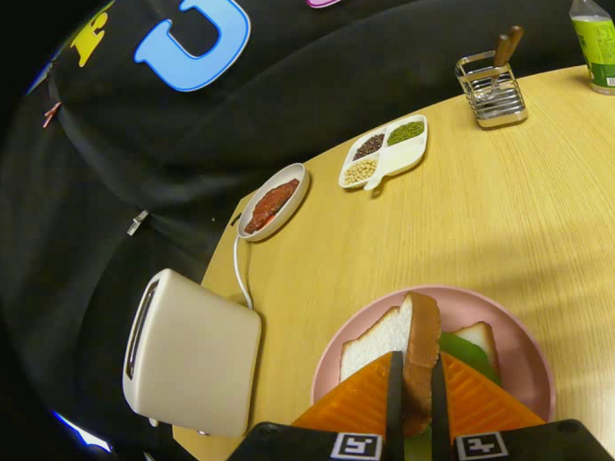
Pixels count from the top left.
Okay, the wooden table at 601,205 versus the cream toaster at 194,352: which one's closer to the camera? The wooden table is closest.
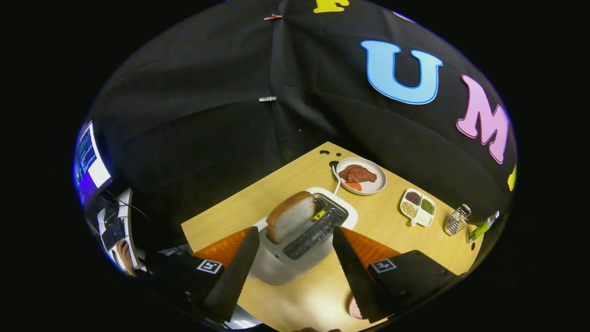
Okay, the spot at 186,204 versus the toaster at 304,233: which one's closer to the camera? The toaster at 304,233 is closest.
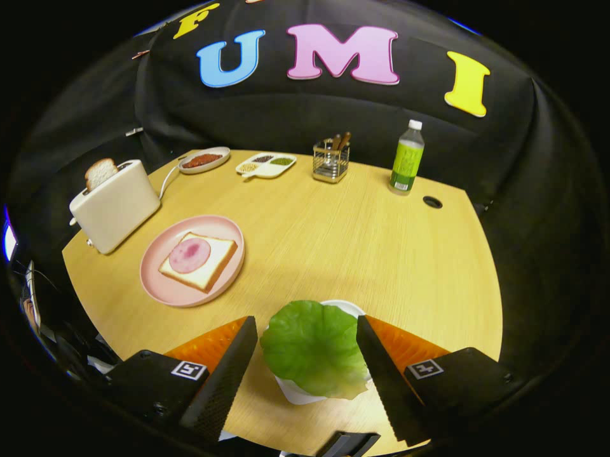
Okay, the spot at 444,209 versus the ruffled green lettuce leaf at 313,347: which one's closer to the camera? The ruffled green lettuce leaf at 313,347 is closest.
